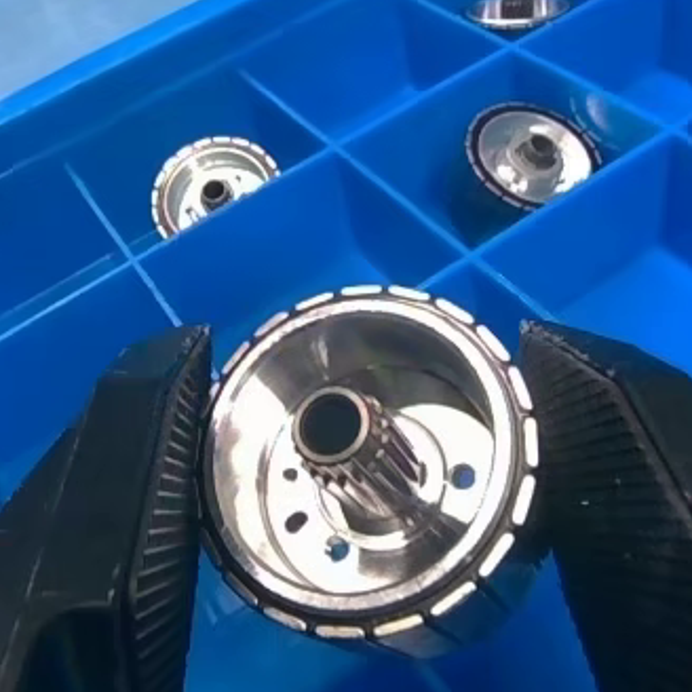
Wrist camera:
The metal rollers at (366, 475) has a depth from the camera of 8.6 centimetres.
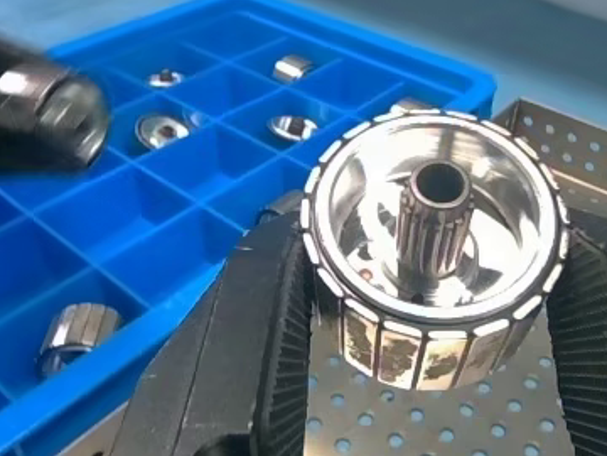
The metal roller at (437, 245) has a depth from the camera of 8.3 centimetres.
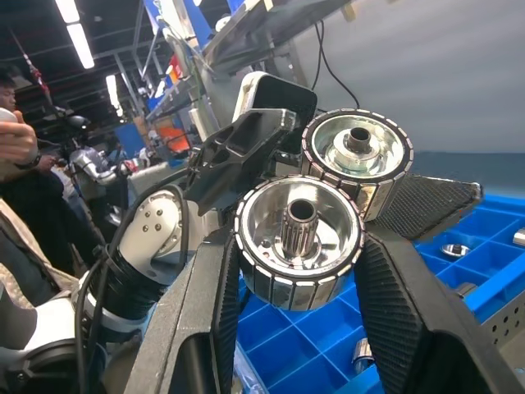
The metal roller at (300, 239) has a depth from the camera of 8.1 centimetres.
